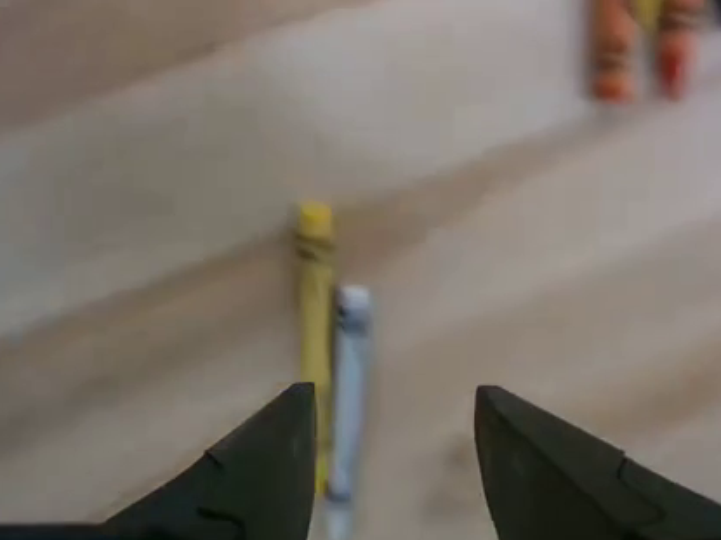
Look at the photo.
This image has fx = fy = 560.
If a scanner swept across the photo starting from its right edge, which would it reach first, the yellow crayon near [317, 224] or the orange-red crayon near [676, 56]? the orange-red crayon
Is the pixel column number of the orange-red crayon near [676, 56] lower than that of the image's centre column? no
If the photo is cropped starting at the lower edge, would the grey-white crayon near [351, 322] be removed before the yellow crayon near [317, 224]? yes
